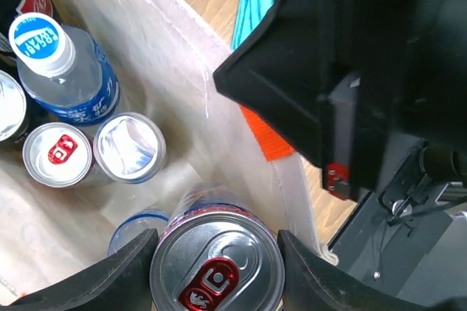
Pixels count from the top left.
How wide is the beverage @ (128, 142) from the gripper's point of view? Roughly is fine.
roughly 2 inches

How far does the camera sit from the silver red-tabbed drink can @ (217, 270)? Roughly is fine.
roughly 5 inches

